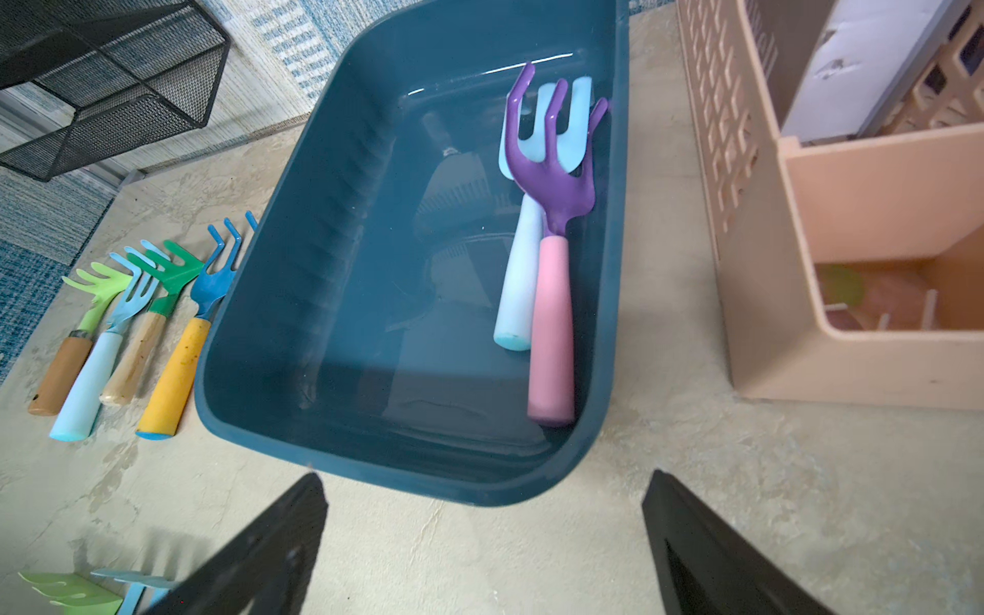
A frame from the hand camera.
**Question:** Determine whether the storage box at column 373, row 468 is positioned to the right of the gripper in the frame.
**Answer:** nope

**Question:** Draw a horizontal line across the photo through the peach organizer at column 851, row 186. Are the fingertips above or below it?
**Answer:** below

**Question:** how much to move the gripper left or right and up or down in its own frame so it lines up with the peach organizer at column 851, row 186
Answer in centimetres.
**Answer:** 13.5 to the right and 6.7 up

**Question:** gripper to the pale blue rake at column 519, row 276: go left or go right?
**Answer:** right

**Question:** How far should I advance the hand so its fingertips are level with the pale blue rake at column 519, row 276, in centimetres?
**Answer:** 14.4

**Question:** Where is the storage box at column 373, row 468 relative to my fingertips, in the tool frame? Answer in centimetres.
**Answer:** 4.9 to the left, 3.7 down and 4.1 forward

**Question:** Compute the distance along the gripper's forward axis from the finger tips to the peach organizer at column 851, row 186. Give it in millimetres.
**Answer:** 72

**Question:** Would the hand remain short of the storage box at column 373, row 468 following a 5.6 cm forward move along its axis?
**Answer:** nope

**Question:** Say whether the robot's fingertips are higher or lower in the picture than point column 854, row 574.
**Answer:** higher

